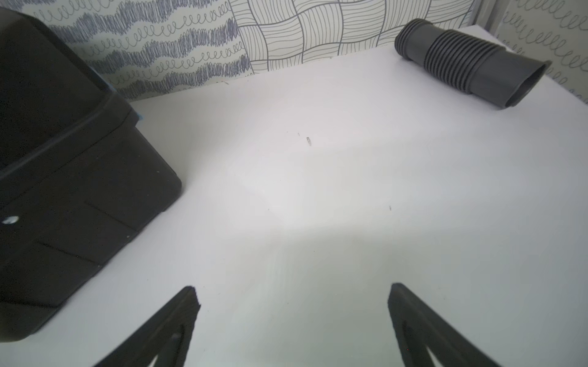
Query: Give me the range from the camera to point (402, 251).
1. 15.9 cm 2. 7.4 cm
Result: 1.
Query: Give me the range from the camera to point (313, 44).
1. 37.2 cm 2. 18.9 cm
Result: 1.
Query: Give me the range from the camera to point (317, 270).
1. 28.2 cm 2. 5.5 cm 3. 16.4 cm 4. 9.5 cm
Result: 3.
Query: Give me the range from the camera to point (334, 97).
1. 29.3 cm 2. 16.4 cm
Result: 1.
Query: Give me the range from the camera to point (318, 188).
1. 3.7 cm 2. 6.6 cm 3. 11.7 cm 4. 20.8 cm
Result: 4.
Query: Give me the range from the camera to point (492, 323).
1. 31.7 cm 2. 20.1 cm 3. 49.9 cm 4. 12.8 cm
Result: 4.
